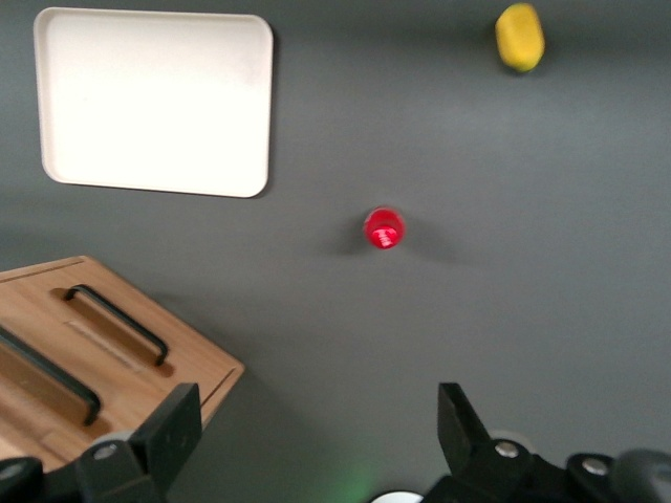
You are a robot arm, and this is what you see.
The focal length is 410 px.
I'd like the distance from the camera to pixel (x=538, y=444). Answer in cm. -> 68.1 centimeters.
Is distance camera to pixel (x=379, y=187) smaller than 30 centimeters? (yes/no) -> No.
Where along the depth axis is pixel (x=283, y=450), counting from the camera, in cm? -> 72.9 centimeters.
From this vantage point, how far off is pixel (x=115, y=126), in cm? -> 64.9 centimeters.
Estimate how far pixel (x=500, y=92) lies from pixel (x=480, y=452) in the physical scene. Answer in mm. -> 598 millimeters.
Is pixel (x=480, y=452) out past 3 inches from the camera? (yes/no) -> Yes.
